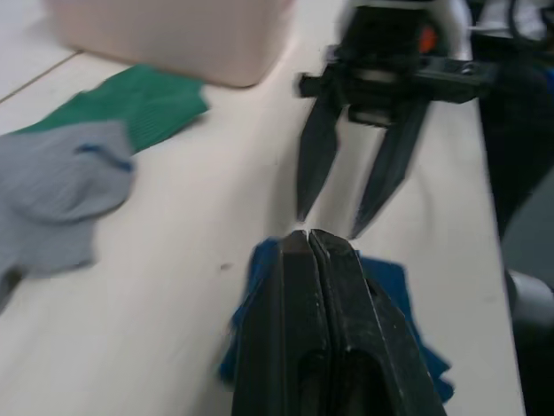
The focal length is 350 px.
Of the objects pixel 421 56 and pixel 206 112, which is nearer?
pixel 421 56

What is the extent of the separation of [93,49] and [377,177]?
311 mm

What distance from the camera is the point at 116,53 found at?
323 millimetres

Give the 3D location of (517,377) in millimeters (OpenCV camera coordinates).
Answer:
(121, 85, 175)

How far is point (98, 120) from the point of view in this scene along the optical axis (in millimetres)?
265

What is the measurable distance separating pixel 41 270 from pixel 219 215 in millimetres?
100

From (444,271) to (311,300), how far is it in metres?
0.177

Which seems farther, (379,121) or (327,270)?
(379,121)

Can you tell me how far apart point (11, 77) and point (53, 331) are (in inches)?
9.99

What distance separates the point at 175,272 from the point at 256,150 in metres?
0.118

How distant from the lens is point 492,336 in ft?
0.614

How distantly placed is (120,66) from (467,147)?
1.068 feet

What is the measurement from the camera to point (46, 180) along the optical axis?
209 millimetres

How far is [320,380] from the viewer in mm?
57

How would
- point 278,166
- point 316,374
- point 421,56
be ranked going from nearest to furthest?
point 316,374 → point 421,56 → point 278,166

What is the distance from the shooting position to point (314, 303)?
0.210 feet

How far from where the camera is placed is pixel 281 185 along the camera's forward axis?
0.813 ft

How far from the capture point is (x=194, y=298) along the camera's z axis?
0.186 meters

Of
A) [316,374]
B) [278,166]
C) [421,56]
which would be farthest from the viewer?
[278,166]

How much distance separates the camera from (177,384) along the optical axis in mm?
159

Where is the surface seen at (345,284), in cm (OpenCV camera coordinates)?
(1.3, 1.5, 6.8)

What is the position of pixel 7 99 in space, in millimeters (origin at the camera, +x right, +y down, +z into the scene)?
(-219, -88, 282)

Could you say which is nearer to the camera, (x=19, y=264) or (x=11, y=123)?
(x=19, y=264)
